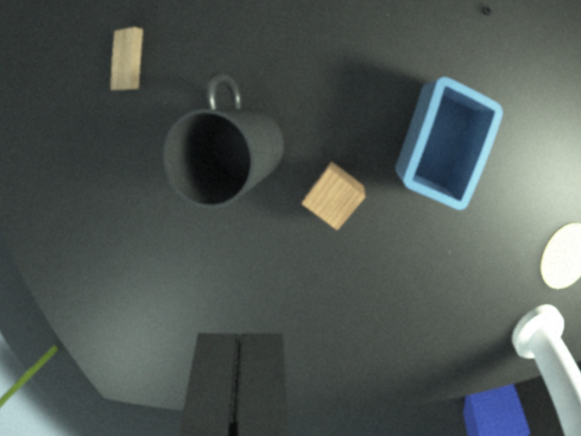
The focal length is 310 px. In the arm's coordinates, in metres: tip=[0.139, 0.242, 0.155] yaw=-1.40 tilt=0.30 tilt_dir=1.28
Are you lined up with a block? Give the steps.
Block: at (334, 196)
Spot straight below the gripper: (315, 195)
Error right in the image ≈ 0.019 m
Error up in the image ≈ 0.000 m
Image right, in the arm's axes = (cos(yaw), sin(yaw)) = (cos(-1.40), sin(-1.40)) = (0.170, -0.985)
Image up, in the arm's axes = (-sin(yaw), cos(yaw)) = (0.985, 0.170)
Move = error right * image right + error up * image up = 0.019 * (0.170, -0.985) + 0.000 * (0.985, 0.170) = (0.003, -0.019) m
Target = tip + move = (0.139, 0.242) + (0.003, -0.019) = (0.142, 0.223) m
Length of the move = sqrt(0.003^2 + (-0.019)^2) = 0.019 m
Lined up (within 0.02 m)? 0.019 < 0.02, so yes
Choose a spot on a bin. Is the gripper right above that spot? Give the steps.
Bin: at (448, 141)
Spot straight below the gripper: (315, 195)
Error right in the image ≈ 0.143 m
Error up in the image ≈ 0.065 m
Image right, in the arm's axes = (cos(yaw), sin(yaw)) = (cos(-1.40), sin(-1.40)) = (0.170, -0.985)
Image up, in the arm's axes = (-sin(yaw), cos(yaw)) = (0.985, 0.170)
Move = error right * image right + error up * image up = 0.143 * (0.170, -0.985) + 0.065 * (0.985, 0.170) = (0.088, -0.130) m
Target = tip + move = (0.139, 0.242) + (0.088, -0.130) = (0.227, 0.112) m
Length of the move = sqrt(0.088^2 + (-0.130)^2) = 0.157 m
Lined up (within 0.02 m)? 0.157 >= 0.02, so no
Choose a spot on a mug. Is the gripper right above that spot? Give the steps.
Mug: at (221, 149)
Spot straight below the gripper: (315, 195)
Error right in the image ≈ -0.118 m
Error up in the image ≈ 0.040 m
Image right, in the arm's axes = (cos(yaw), sin(yaw)) = (cos(-1.40), sin(-1.40)) = (0.170, -0.985)
Image up, in the arm's axes = (-sin(yaw), cos(yaw)) = (0.985, 0.170)
Move = error right * image right + error up * image up = -0.118 * (0.170, -0.985) + 0.040 * (0.985, 0.170) = (0.019, 0.123) m
Target = tip + move = (0.139, 0.242) + (0.019, 0.123) = (0.158, 0.365) m
Length of the move = sqrt(0.019^2 + 0.123^2) = 0.124 m
Lined up (within 0.02 m)? 0.124 >= 0.02, so no
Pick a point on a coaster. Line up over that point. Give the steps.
Coaster: at (566, 254)
Spot straight below the gripper: (315, 195)
Error right in the image ≈ 0.358 m
Error up in the image ≈ -0.048 m
Image right, in the arm's axes = (cos(yaw), sin(yaw)) = (cos(-1.40), sin(-1.40)) = (0.170, -0.985)
Image up, in the arm's axes = (-sin(yaw), cos(yaw)) = (0.985, 0.170)
Move = error right * image right + error up * image up = 0.358 * (0.170, -0.985) + (-0.048) * (0.985, 0.170) = (0.014, -0.361) m
Target = tip + move = (0.139, 0.242) + (0.014, -0.361) = (0.153, -0.119) m
Length of the move = sqrt(0.014^2 + (-0.361)^2) = 0.361 m
Lined up to begin with (within 0.02 m)? 0.361 >= 0.02, so no
